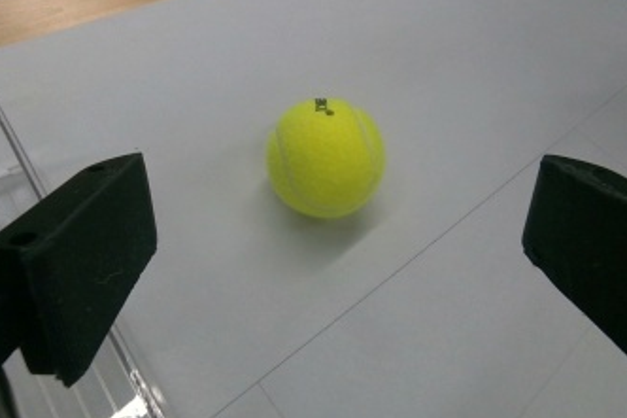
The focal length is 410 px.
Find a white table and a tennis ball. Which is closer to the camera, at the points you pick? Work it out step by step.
White table: at (497, 86), depth ≈ 34.3 cm
Tennis ball: at (325, 157), depth ≈ 20.1 cm
Depths: 20.1 < 34.3
Answer: tennis ball
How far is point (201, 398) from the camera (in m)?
0.19
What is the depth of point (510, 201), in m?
0.28
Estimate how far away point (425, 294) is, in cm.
23.1
